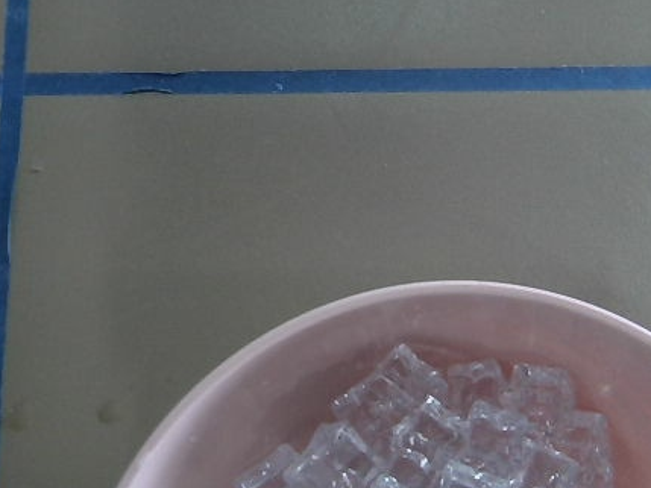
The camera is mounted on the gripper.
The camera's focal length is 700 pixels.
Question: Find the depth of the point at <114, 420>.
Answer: 286 mm

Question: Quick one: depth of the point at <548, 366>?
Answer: 230 mm

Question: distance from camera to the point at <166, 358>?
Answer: 289 mm

